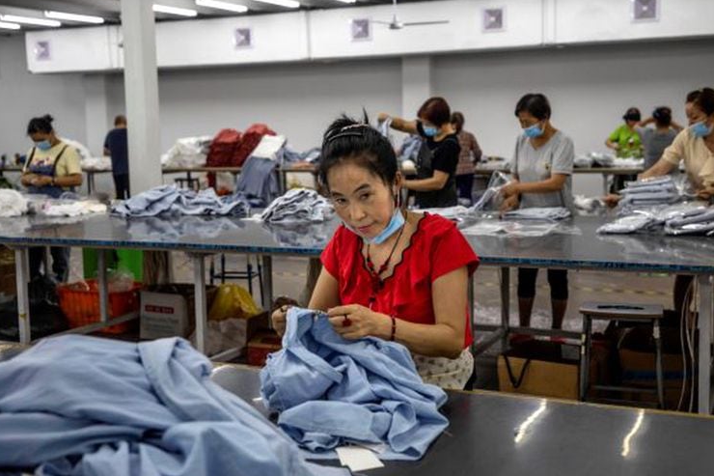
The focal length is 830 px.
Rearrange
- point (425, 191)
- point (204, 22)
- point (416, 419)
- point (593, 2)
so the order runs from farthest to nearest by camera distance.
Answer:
point (204, 22)
point (593, 2)
point (425, 191)
point (416, 419)

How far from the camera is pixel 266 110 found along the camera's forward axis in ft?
47.5

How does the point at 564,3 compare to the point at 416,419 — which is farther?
the point at 564,3

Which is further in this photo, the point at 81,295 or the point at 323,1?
the point at 323,1

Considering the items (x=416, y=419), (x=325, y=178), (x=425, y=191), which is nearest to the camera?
(x=416, y=419)

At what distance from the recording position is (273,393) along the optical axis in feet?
5.89

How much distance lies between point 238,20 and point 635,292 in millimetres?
8565

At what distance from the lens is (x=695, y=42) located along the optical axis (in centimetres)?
1153

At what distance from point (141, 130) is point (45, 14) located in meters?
7.12

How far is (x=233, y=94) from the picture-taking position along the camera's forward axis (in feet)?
48.4

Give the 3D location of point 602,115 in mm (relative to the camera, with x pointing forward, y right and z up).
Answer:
(12318, 3661, 1827)

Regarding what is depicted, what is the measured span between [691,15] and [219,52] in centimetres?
724

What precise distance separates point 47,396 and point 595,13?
36.7 feet

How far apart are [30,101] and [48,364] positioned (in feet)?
54.6

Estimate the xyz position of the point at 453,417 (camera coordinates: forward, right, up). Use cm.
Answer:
(182, 21, -39)

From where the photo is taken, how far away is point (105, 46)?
1438 cm

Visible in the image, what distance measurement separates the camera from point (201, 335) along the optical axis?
4.39 meters

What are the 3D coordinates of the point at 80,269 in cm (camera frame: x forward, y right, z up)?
(895, -297, -34)

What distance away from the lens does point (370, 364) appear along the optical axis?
177 cm

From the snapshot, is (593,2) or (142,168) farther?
(593,2)

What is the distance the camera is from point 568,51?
12.3 metres

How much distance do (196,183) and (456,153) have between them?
7.80 m

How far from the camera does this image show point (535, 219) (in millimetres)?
4719
